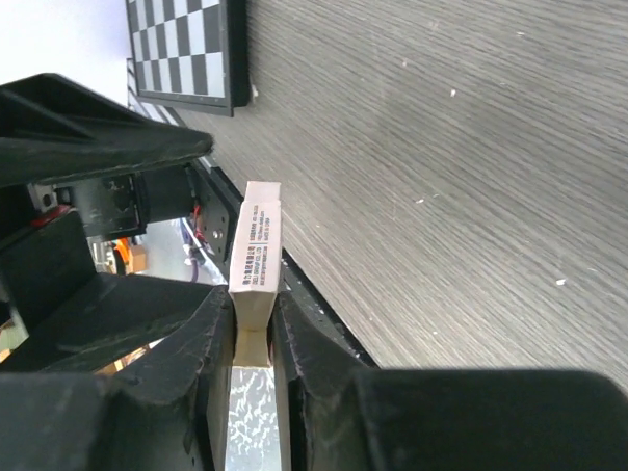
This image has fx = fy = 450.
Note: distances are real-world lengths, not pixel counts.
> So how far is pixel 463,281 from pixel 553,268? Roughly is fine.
5 cm
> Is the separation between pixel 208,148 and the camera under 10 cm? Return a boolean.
false
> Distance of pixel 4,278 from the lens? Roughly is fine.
17 cm
